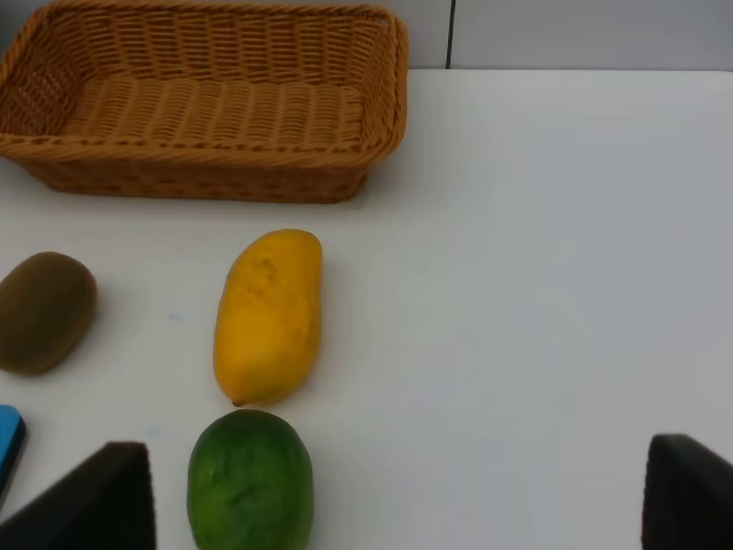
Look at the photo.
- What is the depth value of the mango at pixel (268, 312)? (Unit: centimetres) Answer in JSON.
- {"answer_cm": 40.7}
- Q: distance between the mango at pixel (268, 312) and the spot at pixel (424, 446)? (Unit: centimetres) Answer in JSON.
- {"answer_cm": 11.2}
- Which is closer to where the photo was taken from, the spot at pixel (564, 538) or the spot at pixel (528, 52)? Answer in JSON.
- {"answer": "spot at pixel (564, 538)"}
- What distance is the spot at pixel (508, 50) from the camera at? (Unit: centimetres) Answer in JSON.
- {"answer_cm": 61.5}
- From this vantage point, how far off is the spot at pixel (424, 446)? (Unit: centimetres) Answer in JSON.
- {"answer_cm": 40.8}
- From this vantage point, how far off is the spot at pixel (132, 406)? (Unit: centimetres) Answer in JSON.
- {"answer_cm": 42.6}
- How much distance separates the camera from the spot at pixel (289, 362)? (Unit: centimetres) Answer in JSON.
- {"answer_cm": 40.4}
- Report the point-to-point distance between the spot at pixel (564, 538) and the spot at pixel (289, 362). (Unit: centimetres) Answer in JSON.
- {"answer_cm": 16.7}
